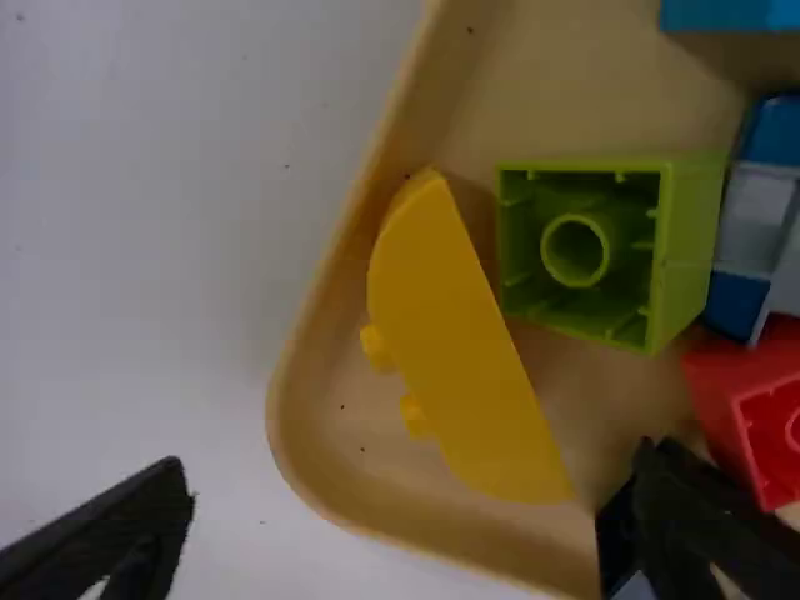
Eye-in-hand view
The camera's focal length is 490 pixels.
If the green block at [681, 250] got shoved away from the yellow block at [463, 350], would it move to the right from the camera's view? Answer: Yes.
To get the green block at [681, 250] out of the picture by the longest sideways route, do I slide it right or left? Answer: Left.
